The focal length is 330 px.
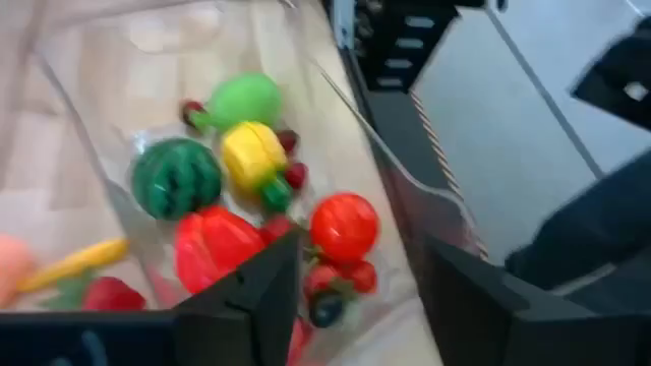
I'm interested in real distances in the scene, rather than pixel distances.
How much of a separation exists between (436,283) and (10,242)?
0.256 meters

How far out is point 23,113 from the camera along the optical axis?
27.5cm

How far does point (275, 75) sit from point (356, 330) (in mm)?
270

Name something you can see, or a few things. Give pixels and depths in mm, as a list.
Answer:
- green fruit [244,100]: 278 mm
- red tomato [344,226]: 242 mm
- watermelon [175,178]: 212 mm
- yellow pepper [254,158]: 253 mm

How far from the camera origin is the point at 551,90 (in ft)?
6.661

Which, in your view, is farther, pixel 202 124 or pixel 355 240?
pixel 202 124

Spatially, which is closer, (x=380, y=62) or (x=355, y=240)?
(x=355, y=240)

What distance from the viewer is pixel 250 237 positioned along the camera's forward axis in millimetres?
213

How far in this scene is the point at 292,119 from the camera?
13.27 inches

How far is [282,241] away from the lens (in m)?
0.095

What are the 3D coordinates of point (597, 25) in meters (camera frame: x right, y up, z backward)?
(2.148, 1.280, -2.599)

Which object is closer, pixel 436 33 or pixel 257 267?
pixel 257 267

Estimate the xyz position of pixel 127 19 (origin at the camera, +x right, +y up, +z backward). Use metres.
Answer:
(-0.218, 0.181, -0.354)

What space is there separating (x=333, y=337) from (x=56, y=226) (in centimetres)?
22.0

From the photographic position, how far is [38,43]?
313 millimetres

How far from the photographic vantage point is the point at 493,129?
1740 mm

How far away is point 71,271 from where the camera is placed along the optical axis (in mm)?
222

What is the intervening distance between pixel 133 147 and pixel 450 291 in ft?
0.952
